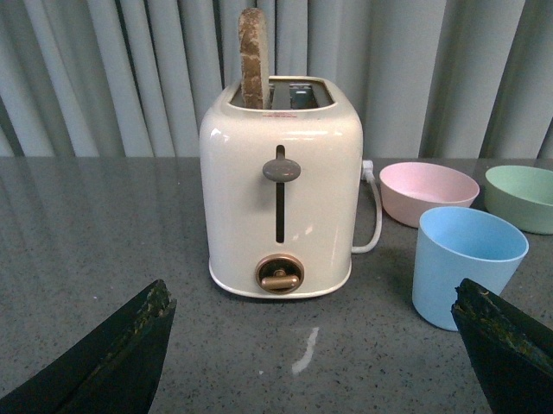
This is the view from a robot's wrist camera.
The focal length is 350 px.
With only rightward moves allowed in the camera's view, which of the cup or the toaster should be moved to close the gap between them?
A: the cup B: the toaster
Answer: B
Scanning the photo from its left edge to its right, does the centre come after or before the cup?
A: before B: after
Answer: A
